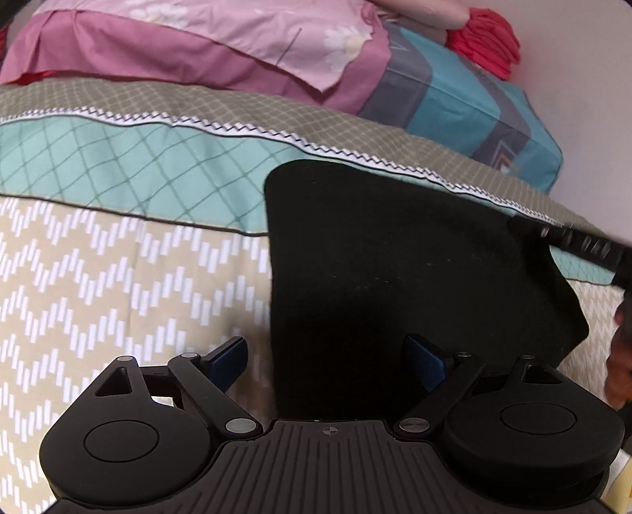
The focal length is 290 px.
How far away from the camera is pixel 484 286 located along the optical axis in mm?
225

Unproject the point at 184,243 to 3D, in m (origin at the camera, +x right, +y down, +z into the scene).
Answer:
(-0.093, -0.017, 0.176)

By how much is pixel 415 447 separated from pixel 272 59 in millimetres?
699

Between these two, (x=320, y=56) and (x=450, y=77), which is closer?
(x=320, y=56)

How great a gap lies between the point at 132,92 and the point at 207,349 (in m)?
0.245

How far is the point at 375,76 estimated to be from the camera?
58.2cm

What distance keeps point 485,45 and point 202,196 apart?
1283 millimetres

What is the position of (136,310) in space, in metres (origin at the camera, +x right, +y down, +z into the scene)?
(-0.116, 0.025, 0.151)

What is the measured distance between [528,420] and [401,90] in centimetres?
75.2

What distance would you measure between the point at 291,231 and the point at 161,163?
0.364ft

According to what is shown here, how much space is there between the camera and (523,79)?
0.921 metres

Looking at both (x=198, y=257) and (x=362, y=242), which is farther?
(x=362, y=242)

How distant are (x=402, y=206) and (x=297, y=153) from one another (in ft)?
0.313

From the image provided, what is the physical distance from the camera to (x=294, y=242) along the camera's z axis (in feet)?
0.640

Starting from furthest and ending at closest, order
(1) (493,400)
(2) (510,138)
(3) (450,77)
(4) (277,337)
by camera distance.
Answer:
1. (2) (510,138)
2. (3) (450,77)
3. (4) (277,337)
4. (1) (493,400)

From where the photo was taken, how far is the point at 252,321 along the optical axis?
176 mm

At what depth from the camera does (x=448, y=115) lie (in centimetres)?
67.6

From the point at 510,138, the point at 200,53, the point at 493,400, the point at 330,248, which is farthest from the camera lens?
the point at 510,138

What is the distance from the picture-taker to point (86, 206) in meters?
0.151

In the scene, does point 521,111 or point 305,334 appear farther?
point 521,111

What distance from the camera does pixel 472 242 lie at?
238mm

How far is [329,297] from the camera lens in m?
0.182

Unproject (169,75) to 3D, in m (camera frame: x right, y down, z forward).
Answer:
(-0.363, -0.445, 0.496)
